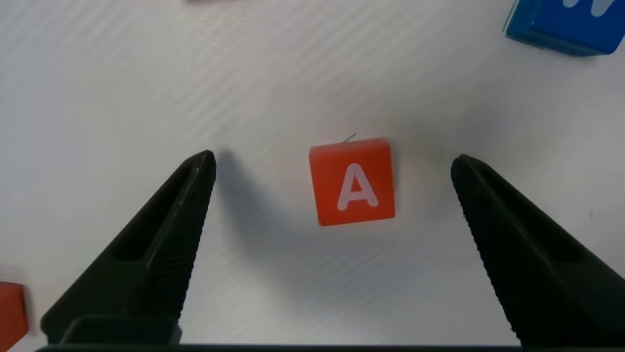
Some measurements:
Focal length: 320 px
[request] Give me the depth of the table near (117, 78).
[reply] 0.124 m
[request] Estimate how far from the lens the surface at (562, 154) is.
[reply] 0.127 m
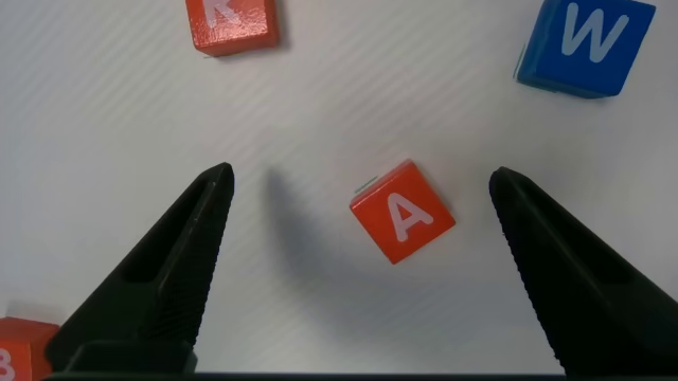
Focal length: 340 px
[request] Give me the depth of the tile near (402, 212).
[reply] 0.130 m
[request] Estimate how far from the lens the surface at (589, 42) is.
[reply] 0.114 m
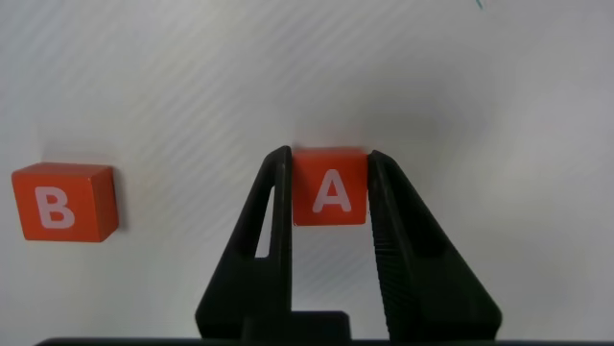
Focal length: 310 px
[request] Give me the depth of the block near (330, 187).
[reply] 0.121 m
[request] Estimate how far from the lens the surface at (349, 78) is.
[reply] 0.126 m
